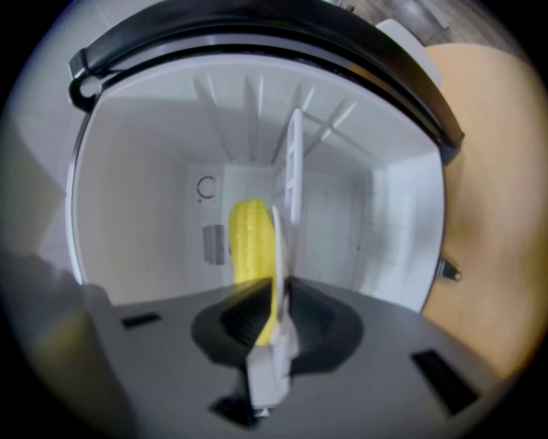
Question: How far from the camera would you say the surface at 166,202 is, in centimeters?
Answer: 17.1

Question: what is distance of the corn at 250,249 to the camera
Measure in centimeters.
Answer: 11.6

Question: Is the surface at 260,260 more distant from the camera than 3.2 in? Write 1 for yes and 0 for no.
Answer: 1

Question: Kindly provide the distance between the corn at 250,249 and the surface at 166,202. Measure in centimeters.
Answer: 17.0

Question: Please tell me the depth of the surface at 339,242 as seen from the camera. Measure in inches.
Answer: 11.1

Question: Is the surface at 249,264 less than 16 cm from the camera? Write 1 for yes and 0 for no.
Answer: 1

